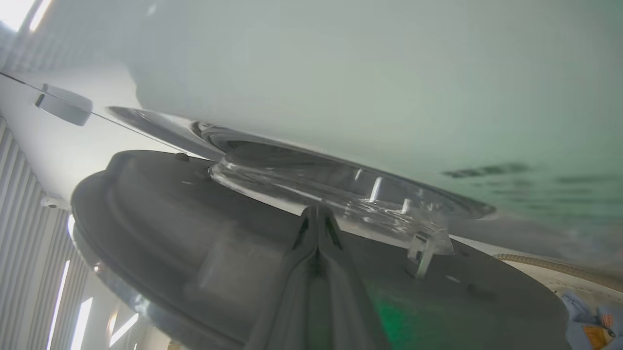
The z-distance from the camera to the spot at x=574, y=277 is 0.300 metres.
